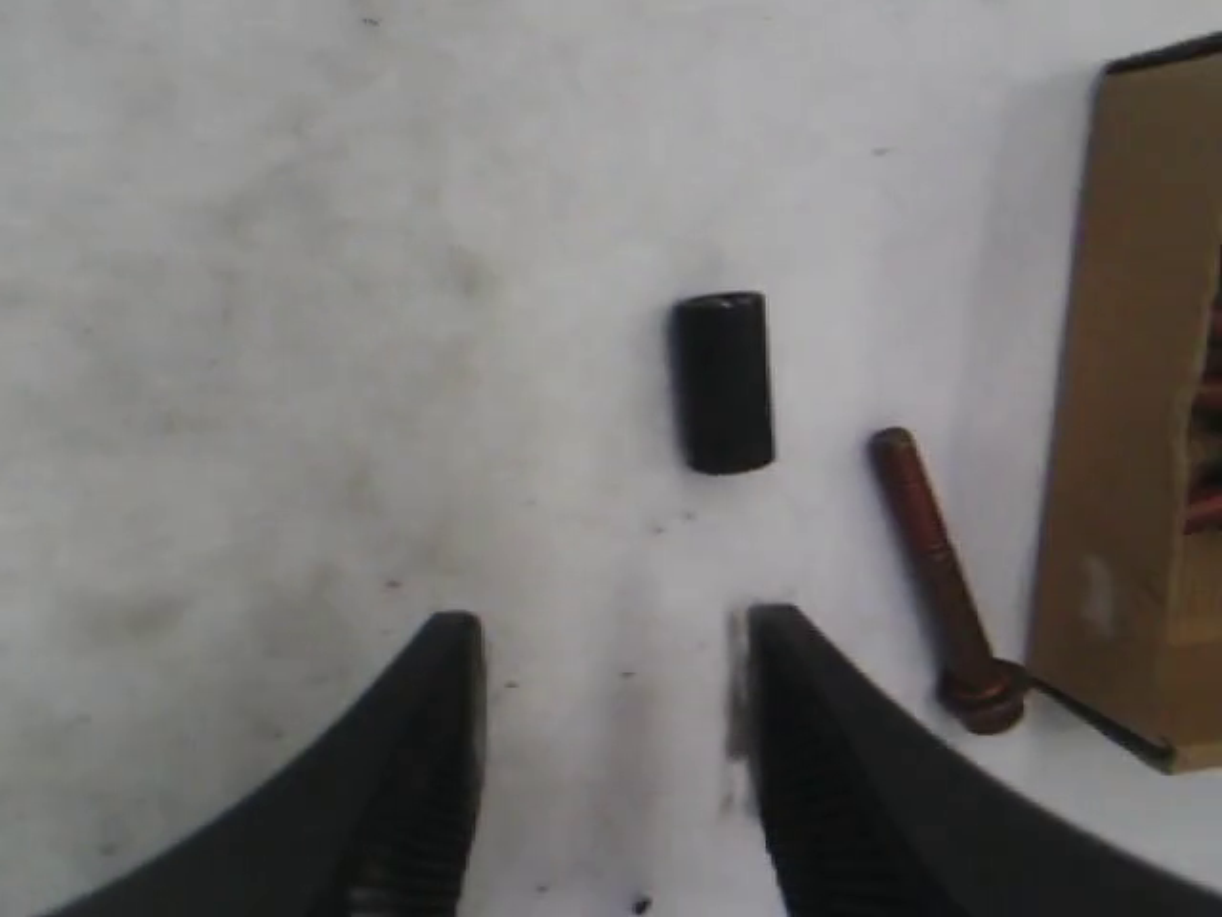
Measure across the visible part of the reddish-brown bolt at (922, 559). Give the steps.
True size ~ 7.1 cm
Endpoints: (868, 444), (1003, 731)
Apparent size = sqrt((1003 - 868)**2 + (731 - 444)**2) = 317 px
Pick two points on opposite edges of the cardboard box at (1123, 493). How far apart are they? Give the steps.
True size ~ 14.6 cm
Endpoints: (1123, 60), (1123, 742)
Apparent size = 742 - 60 = 682 px
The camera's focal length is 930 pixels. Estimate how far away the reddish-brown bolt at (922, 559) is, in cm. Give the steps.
Depth = focal length * true size / apparent size = 930 * 7.1 / 317 = 20.8 cm
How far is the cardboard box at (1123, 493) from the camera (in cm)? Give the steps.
Depth = focal length * true size / apparent size = 930 * 14.6 / 682 = 19.9 cm
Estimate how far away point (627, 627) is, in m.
0.19
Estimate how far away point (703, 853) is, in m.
0.20
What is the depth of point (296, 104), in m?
0.15
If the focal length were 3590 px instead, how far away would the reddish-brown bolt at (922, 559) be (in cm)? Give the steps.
Depth = focal length * true size / apparent size = 3590 * 7.1 / 317 = 80.4 cm
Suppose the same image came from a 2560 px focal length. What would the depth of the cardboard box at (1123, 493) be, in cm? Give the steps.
Depth = focal length * true size / apparent size = 2560 * 14.6 / 682 = 54.8 cm
